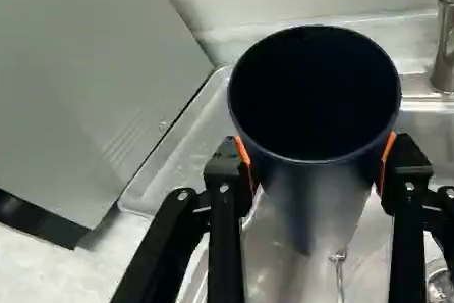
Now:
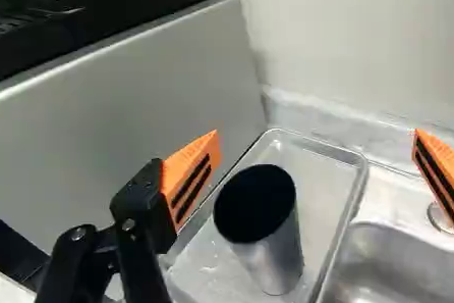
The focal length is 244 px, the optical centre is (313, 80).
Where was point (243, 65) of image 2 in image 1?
[157, 4]
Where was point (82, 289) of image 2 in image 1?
on the gripper
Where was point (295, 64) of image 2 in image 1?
out of view
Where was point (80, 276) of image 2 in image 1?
on the gripper
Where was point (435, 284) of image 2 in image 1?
hidden
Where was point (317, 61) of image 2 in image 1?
out of view
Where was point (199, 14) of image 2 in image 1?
out of view
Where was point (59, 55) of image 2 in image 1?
out of view
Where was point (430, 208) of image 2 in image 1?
hidden
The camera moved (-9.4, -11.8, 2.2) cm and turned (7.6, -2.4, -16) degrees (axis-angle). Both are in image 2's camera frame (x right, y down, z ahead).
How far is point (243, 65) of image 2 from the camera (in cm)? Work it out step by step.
In image 1: (157, 4)
Lens distortion: small
With the camera's turn undone = (157, 4) rotated by (-7.6, 2.4, 16) degrees = (198, 4)
Disparity in y = 4 - 65 = -61 px
Pixels from centre = 4 - 80 = -76 px
Depth = (focal length * move down - pixels from centre * move ahead) / disparity = (244 * (-11.8) - (-76) * 2.2) / (-61) = (-2879.2 - (-167.2)) / (-61) = -2712 / (-61) = 44.5 cm
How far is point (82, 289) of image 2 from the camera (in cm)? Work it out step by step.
In image 1: it moves with the camera, so can't triangulate
Depth ≈ 8.7 cm
